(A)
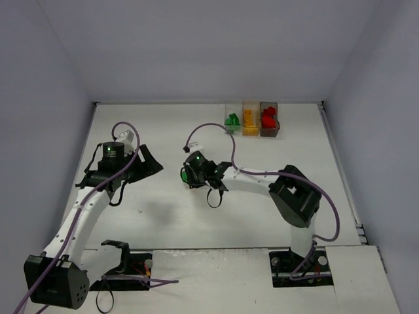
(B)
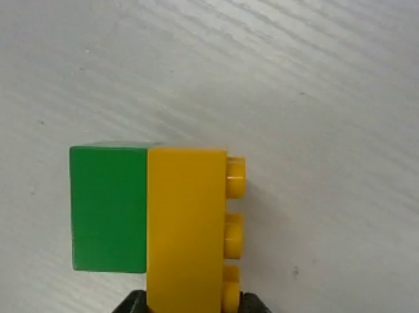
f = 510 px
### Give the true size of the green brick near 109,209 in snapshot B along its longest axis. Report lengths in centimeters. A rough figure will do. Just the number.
3

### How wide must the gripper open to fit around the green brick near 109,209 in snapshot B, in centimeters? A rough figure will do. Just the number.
2

